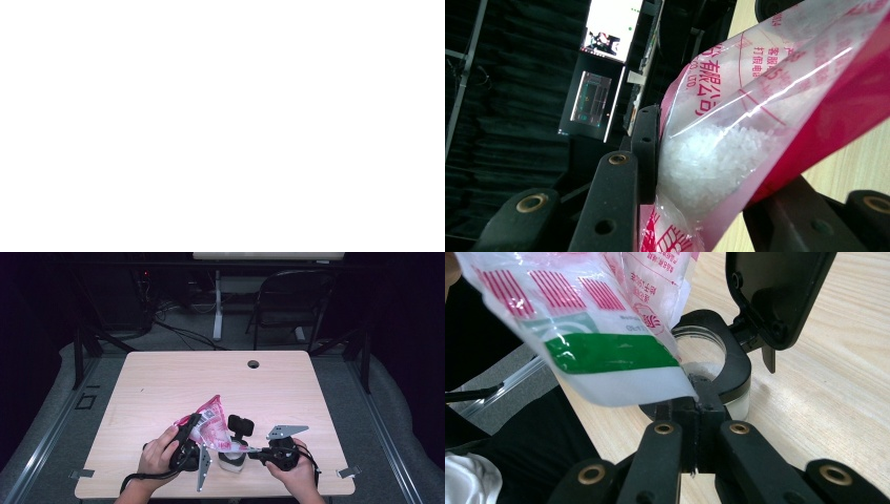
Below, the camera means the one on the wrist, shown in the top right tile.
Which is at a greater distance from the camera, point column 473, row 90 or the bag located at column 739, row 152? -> point column 473, row 90
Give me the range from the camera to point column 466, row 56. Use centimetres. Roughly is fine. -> approx. 187 cm
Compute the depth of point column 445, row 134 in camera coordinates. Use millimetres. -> approx. 1891 mm
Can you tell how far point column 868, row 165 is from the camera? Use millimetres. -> approx. 204 mm
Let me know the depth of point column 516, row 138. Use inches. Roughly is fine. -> approx. 78 in
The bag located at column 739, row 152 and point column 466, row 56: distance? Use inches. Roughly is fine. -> approx. 100 in
